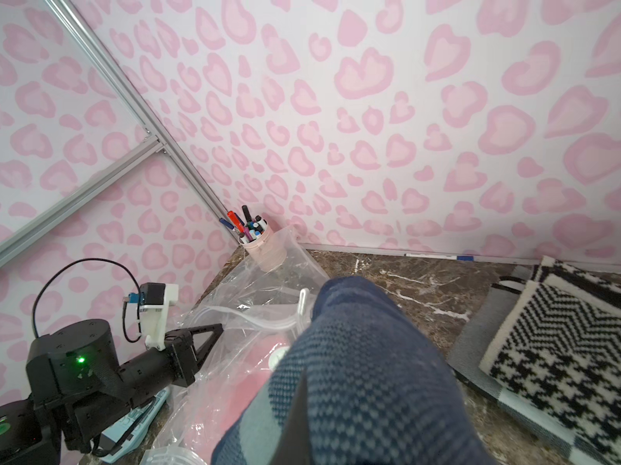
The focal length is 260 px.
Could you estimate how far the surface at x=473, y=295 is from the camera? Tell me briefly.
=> Somewhere near 0.474 m.
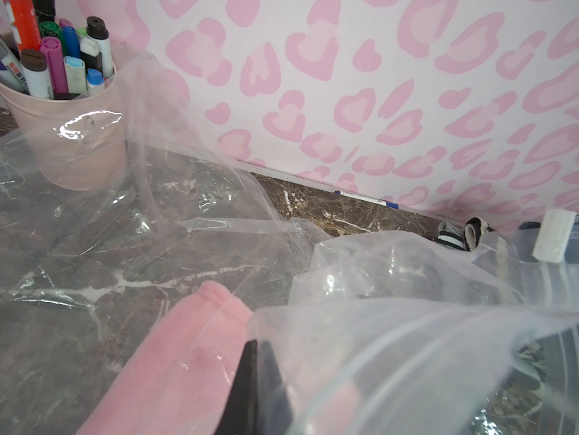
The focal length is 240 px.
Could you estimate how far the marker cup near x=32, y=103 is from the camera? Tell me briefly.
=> Somewhere near 0.168 m.
